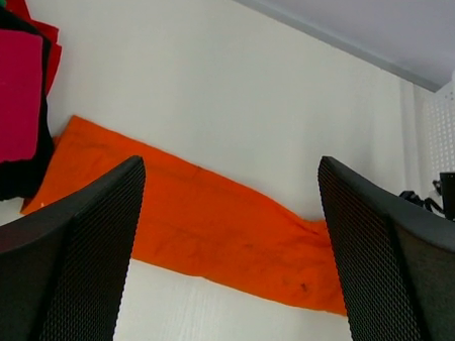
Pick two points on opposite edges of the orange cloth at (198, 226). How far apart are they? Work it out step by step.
Actual span: about 13.9 cm
Opposite edges: (180, 271), (219, 176)
Span in pixels = sqrt((219 - 180)^2 + (271 - 176)^2) = 103 px
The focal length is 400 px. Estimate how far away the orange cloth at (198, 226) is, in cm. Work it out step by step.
Distance = focal length * actual span / span in pixels = 400 * 13.9 / 103 = 54.0 cm
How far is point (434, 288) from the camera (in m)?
0.066
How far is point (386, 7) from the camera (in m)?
0.682
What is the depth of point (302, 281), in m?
0.582
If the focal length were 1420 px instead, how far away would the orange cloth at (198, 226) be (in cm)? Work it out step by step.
Distance = focal length * actual span / span in pixels = 1420 * 13.9 / 103 = 191.6 cm
